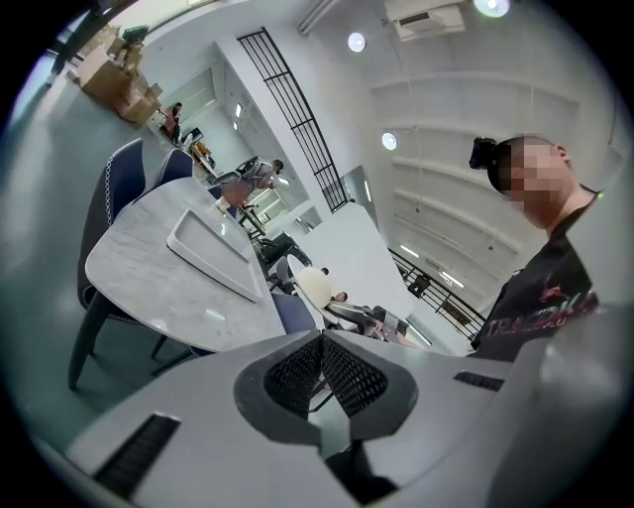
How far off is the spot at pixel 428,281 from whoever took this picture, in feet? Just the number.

12.6

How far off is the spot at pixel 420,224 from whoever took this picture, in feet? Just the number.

17.5

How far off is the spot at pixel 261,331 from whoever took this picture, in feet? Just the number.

1.4

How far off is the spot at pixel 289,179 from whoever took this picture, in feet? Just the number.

15.4

